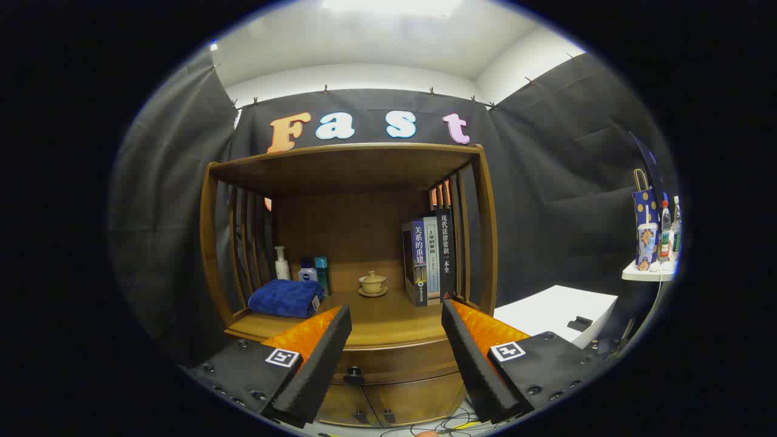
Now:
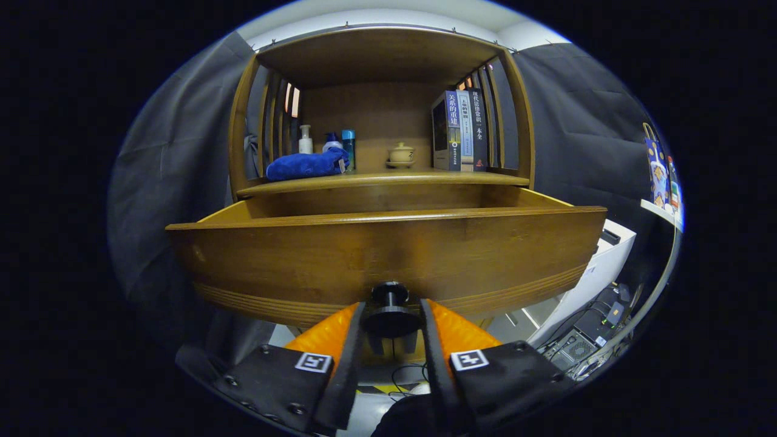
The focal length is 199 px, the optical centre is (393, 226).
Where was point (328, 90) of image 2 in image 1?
[298, 200]
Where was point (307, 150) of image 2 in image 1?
[284, 274]
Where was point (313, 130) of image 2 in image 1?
[288, 250]
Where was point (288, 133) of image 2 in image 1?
[263, 255]
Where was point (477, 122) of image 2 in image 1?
[444, 254]
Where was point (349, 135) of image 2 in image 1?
[322, 263]
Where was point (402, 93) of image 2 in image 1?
[372, 207]
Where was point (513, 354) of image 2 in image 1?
on the gripper
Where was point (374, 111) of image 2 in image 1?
[345, 230]
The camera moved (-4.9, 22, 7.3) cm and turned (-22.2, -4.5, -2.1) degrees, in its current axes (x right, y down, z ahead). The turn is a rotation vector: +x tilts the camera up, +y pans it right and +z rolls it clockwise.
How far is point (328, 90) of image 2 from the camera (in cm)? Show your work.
Same point in image 1: (298, 200)
Lens distortion: too large to triangulate
Depth by eye ≈ 57.3 cm
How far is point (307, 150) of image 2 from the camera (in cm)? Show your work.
Same point in image 1: (284, 274)
Lens distortion: too large to triangulate
Depth by eye ≈ 61.6 cm
